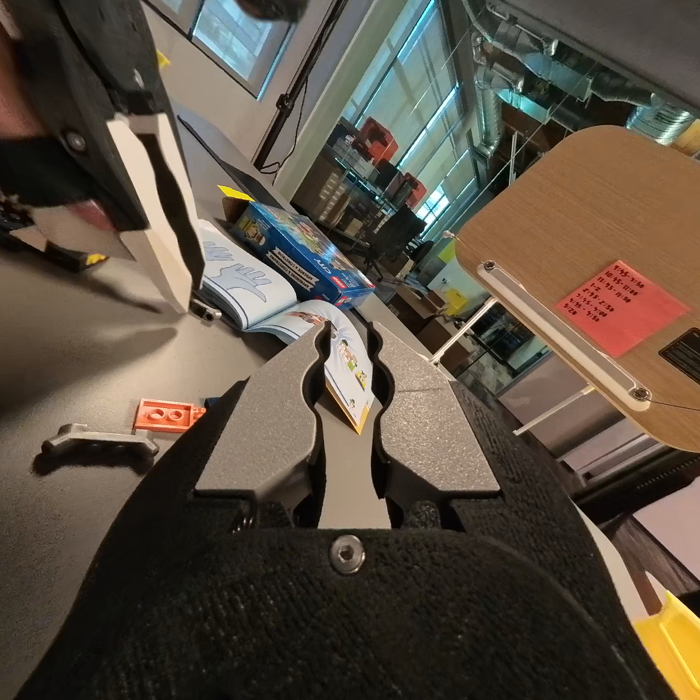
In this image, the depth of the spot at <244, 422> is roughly 3.2 in.
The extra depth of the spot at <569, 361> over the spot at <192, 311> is 3.6 in.
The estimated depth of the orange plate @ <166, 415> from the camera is 5.8 in.
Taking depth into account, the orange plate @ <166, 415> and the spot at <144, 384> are 0.9 in apart.
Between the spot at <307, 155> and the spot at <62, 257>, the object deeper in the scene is the spot at <307, 155>.
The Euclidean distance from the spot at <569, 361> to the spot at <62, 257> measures 16.6 in.
